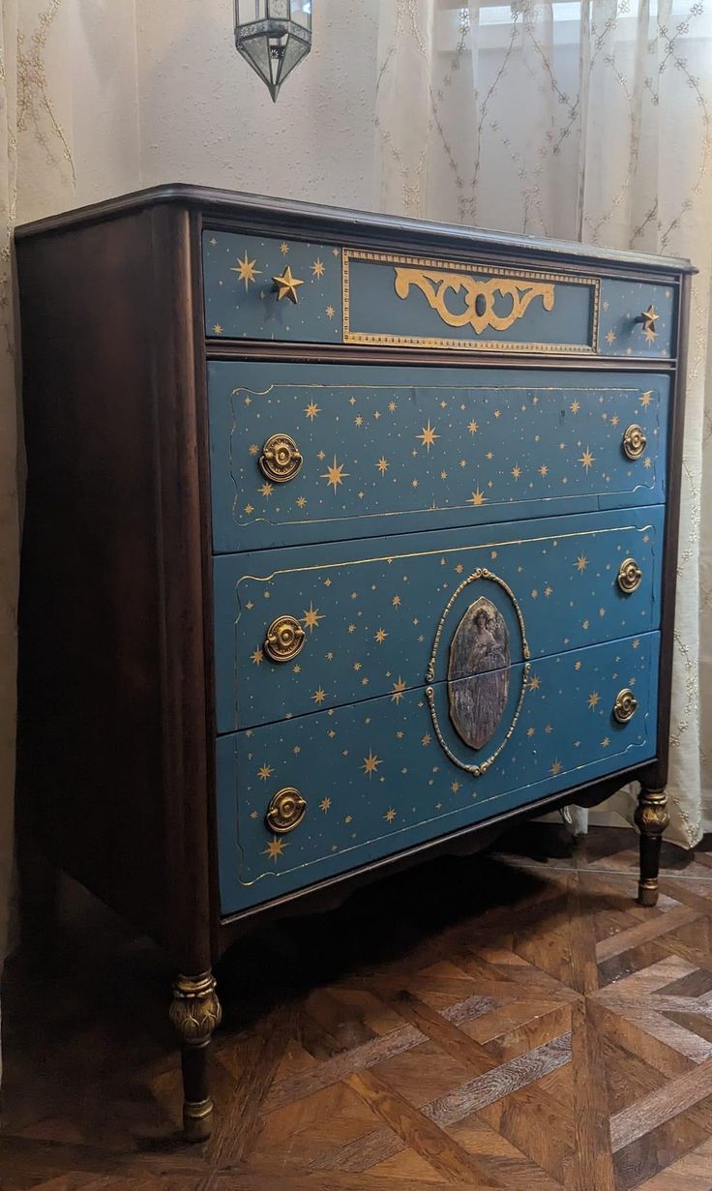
Q: Does the camera see the oval portrait medallion at a greater distance than the dark wood dresser frame located at (159, 557)?
A: yes
Q: How far is it from the blue painted dresser located at (333, 551) over to the oval portrait medallion located at (479, 673)? Use metres. Leave out the unit.
A: 0.34
Q: How far is it from the surface at (171, 17) over to the dark wood dresser frame located at (159, 557)? Use metres. Leave out the unit.
A: 1.11
Q: Could you check which is nearer to the camera, the surface at (171, 17) or the blue painted dresser?
A: blue painted dresser
Q: please estimate depth for the surface at (458, 830)
Use metres. Leave out the unit.
A: 2.31
